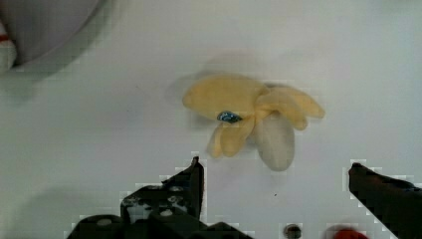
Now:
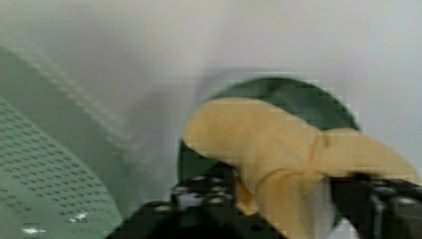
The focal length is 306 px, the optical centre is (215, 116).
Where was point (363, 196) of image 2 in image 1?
on the gripper
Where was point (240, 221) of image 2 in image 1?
on the gripper
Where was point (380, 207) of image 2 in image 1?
on the gripper
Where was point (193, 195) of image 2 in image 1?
on the gripper
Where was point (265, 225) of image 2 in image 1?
on the gripper
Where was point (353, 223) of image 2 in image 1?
on the gripper
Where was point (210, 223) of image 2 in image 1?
on the gripper
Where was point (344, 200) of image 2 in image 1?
on the gripper
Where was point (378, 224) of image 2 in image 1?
on the gripper
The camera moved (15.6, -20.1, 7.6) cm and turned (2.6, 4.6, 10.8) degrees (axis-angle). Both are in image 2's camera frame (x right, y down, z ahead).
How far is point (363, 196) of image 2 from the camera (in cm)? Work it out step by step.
In image 1: it moves with the camera, so can't triangulate
Estimated depth ≈ 12.8 cm
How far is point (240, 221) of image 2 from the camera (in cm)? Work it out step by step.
In image 1: it moves with the camera, so can't triangulate
Estimated depth ≈ 8.8 cm
